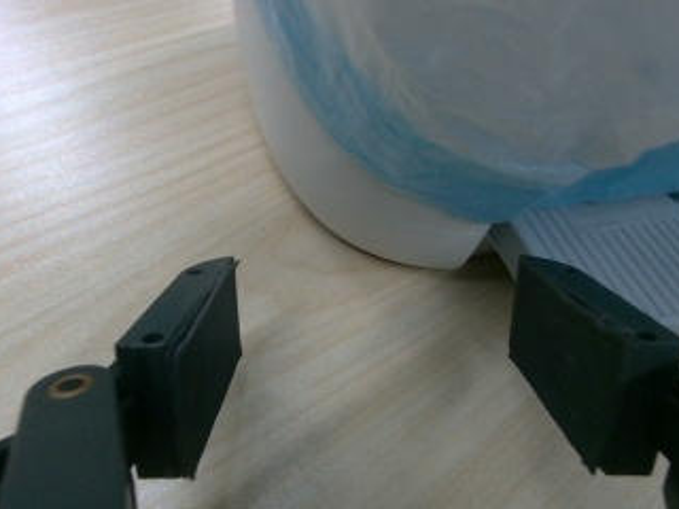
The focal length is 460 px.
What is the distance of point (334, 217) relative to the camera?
0.131m

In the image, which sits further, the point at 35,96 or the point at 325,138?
the point at 35,96

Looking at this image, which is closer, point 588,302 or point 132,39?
point 588,302

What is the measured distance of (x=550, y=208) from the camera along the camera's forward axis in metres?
0.103

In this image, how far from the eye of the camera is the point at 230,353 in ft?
0.297

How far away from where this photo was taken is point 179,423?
0.067 meters

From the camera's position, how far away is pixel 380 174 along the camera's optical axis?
10.5cm

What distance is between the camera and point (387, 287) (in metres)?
0.133

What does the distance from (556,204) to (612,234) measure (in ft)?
0.043

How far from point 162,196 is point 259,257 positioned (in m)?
0.038

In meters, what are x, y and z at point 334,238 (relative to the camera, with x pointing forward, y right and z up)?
(0.141, -0.002, 0.005)

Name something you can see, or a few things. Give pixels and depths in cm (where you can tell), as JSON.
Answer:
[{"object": "grey ribbed pedal", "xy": [648, 249], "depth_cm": 9.8}, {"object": "pale blue translucent bag", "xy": [531, 117]}]

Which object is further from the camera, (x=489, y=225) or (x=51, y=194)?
(x=51, y=194)

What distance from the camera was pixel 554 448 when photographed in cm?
11.3

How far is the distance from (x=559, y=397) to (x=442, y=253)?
5.7 cm

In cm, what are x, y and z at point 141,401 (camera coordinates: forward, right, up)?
(6.6, -2.9, -2.1)

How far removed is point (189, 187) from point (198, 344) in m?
0.085

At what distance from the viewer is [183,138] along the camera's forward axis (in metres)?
0.158
